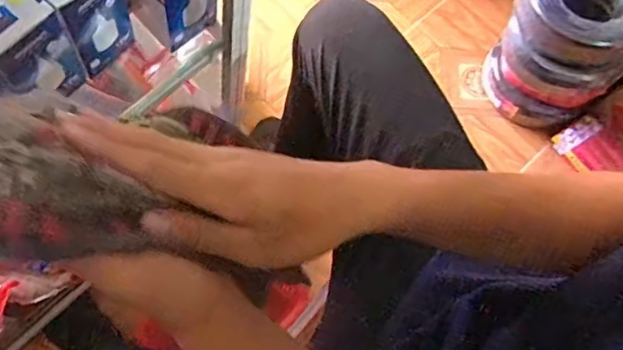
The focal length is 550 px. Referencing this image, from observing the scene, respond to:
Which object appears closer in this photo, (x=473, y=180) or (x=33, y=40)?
(x=473, y=180)

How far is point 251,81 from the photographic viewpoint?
3.965ft

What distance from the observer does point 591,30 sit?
1.01m

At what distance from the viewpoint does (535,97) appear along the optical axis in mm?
1211

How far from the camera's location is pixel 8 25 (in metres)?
0.53

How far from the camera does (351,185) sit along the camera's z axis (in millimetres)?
344

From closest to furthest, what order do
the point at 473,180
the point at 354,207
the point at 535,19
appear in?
the point at 354,207 < the point at 473,180 < the point at 535,19

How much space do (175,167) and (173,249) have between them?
46 millimetres

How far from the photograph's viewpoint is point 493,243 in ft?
1.48

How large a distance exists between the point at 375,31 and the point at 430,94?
0.11 m

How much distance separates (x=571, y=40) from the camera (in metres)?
1.02

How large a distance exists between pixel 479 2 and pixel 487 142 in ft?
1.19

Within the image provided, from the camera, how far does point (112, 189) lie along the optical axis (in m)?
0.26

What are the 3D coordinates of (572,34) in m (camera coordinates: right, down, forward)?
(0.441, -0.241, 1.015)

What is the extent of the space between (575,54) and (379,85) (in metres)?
0.54

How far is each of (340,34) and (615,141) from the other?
0.84 m

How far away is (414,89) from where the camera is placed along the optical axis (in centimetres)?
66.4

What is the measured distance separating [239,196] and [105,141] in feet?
0.25

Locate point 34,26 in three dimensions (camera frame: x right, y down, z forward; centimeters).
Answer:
(-28.8, -15.6, 53.8)

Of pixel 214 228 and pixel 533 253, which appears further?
pixel 533 253

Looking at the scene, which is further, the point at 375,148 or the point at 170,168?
the point at 375,148

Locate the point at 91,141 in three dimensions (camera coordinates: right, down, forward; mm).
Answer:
(-115, -18, 273)

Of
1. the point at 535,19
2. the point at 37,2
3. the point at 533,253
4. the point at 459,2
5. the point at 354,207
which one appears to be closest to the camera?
the point at 354,207
